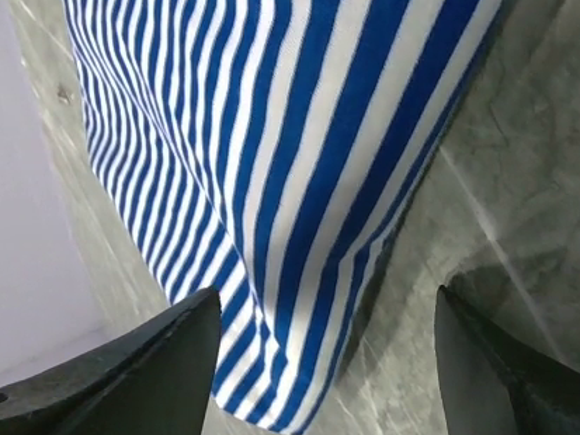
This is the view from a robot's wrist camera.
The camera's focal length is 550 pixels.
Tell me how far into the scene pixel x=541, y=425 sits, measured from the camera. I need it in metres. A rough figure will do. 0.07m
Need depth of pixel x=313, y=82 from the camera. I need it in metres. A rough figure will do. 0.10m
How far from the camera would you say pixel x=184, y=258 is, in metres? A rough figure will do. 0.22m
